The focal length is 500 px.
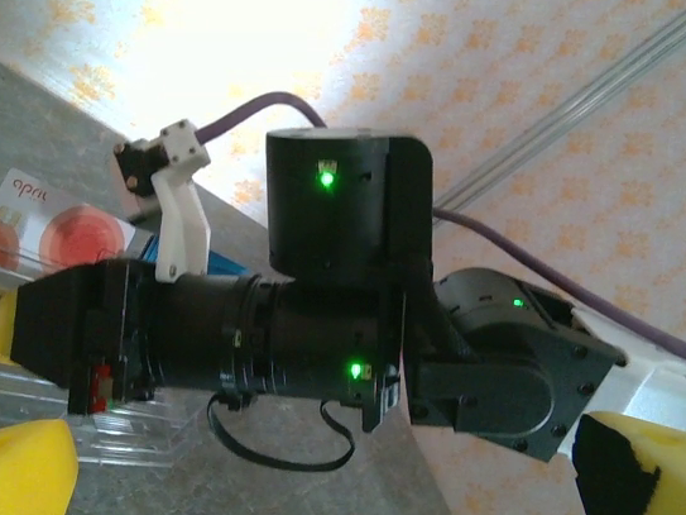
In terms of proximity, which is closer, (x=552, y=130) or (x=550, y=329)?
(x=550, y=329)

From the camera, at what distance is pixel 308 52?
2.213ft

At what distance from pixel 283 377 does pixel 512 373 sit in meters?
0.09

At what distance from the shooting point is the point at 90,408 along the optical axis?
0.651 feet

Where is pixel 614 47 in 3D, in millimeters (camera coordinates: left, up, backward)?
(-472, 365, -877)

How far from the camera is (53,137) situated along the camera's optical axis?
0.52 metres

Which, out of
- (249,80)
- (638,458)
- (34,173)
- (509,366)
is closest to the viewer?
(638,458)

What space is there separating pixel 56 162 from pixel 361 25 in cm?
42.9

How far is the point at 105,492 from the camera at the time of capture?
0.32 m

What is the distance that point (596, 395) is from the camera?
0.21 meters

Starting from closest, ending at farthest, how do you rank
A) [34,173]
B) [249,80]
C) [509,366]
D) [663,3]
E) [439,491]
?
[509,366], [34,173], [249,80], [439,491], [663,3]

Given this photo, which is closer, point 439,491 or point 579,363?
point 579,363

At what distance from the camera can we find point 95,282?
22.7 centimetres

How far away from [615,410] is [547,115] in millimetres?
847

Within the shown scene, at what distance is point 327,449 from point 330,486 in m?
0.05

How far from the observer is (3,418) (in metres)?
0.29

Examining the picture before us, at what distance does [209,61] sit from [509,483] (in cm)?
75.5

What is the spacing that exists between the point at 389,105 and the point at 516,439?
2.189 feet

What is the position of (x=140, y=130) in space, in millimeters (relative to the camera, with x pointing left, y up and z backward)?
(273, 171, -657)

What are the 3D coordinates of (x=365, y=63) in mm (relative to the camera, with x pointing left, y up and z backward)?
(-33, 282, -723)

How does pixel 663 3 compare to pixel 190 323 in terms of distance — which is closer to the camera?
pixel 190 323

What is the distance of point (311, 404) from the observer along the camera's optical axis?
2.025 ft

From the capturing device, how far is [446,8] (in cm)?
70.5
